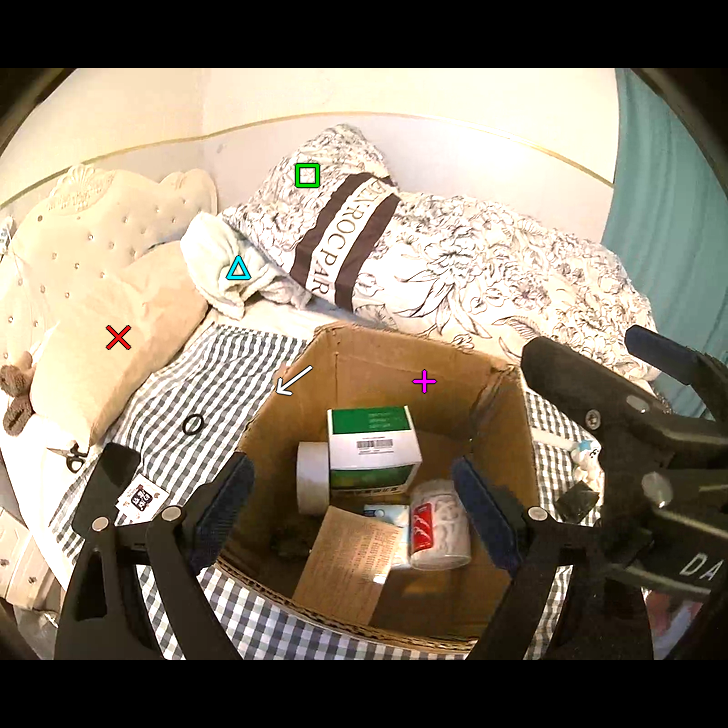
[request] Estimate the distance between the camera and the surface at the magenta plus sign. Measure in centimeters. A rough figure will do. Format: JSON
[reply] {"estimate_cm": 33}
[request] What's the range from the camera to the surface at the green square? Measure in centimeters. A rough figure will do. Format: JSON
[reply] {"estimate_cm": 59}
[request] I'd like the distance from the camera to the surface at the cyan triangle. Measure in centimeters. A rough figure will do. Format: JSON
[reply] {"estimate_cm": 59}
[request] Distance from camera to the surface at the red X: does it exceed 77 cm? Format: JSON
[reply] {"estimate": false}
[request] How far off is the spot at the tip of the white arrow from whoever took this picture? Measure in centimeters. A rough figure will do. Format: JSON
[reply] {"estimate_cm": 24}
